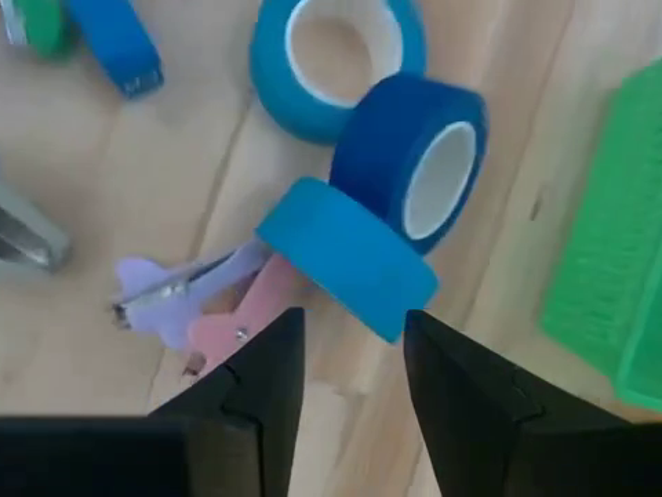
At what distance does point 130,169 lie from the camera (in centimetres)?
16.2

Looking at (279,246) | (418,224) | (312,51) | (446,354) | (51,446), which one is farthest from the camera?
(312,51)

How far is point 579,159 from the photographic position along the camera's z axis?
0.715 feet

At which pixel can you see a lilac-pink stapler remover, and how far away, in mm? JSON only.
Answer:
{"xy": [196, 298], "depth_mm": 141}

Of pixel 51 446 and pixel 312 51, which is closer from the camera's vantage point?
pixel 51 446

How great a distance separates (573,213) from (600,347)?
0.237 ft

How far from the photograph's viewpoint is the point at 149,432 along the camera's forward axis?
35 millimetres

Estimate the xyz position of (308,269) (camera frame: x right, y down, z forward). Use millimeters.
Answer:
(-7, 6, 126)

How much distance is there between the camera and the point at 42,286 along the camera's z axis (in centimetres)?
15.7

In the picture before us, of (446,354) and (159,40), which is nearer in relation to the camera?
(446,354)

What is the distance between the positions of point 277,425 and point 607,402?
9.02 inches

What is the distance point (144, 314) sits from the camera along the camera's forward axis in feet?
0.425

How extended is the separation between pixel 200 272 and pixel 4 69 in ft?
0.319

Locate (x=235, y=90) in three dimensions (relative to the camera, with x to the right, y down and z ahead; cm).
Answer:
(-3.7, -6.0, 17.1)

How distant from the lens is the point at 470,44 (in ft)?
0.647

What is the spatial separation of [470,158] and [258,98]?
8.3 cm

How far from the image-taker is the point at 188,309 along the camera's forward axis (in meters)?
0.138

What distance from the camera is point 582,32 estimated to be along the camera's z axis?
0.213 m
